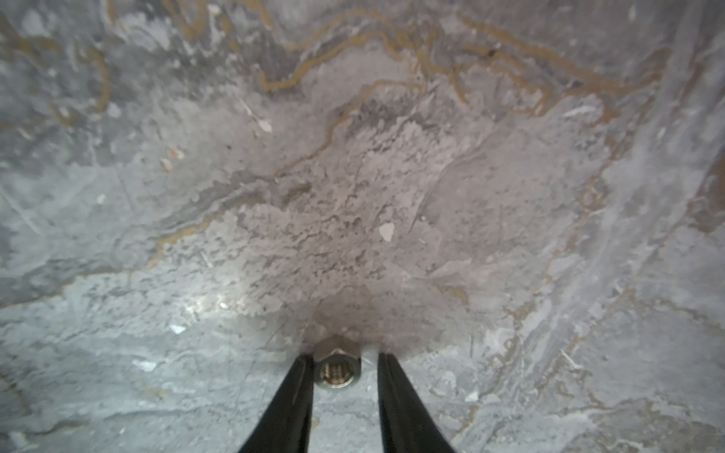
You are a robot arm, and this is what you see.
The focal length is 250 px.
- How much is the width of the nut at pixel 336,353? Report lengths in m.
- 0.017 m.
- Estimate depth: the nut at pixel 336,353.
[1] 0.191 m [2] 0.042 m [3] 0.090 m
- 3
